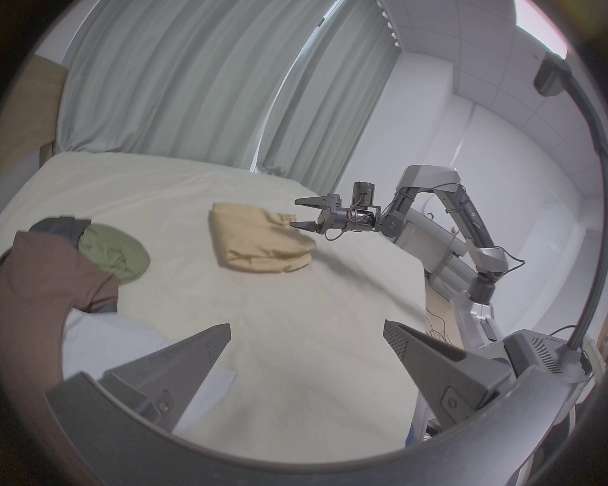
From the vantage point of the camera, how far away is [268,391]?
5.87 inches

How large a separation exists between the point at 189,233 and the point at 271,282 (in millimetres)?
217

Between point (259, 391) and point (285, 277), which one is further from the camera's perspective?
point (285, 277)

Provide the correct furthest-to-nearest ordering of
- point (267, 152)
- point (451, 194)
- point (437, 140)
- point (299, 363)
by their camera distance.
point (437, 140) > point (267, 152) > point (451, 194) > point (299, 363)

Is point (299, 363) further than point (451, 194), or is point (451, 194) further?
point (451, 194)

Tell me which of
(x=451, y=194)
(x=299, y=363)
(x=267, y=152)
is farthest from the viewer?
(x=267, y=152)

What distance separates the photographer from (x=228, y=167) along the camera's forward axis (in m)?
1.075

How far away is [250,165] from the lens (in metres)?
1.278

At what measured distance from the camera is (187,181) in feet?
1.811

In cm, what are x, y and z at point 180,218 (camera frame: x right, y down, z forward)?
(-30.5, -6.1, 34.5)

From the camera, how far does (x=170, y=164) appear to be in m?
0.661

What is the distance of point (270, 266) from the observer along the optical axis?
0.328 metres

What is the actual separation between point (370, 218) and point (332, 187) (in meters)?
1.910

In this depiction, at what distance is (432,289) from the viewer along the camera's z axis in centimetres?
200.9

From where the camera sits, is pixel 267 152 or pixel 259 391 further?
pixel 267 152

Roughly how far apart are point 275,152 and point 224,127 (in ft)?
1.672

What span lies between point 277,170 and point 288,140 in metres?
0.300

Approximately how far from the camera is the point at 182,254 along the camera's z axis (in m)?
0.267

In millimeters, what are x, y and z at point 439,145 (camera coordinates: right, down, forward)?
(1938, -1410, 1705)

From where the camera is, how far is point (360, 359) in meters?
0.235

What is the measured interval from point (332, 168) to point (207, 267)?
2.082 meters

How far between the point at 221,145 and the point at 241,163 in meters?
0.223

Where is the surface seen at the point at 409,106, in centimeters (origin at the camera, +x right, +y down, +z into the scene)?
(147.6, -190.8, 161.3)
